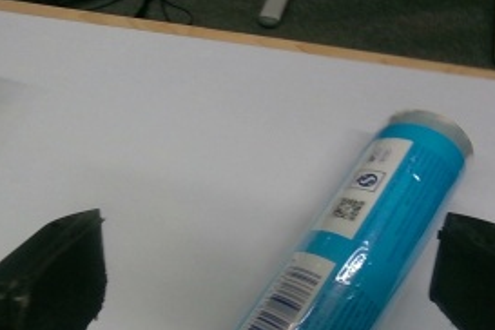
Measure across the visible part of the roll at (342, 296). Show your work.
Physical span ≈ 5.0 cm
Edges: (290, 261), (377, 321)
Apparent span = √((377 − 290)² + (321 − 261)²) = 106 px
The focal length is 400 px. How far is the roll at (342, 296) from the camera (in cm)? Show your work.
Distance from the camera = focal length × physical span ÷ apparent span = 400 × 5.0 ÷ 106 = 18.9 cm
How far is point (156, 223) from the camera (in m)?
0.272
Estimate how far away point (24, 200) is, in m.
0.285
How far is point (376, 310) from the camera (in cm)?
18.9
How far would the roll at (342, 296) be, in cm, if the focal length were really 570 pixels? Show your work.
Distance from the camera = focal length × physical span ÷ apparent span = 570 × 5.0 ÷ 106 = 26.9 cm
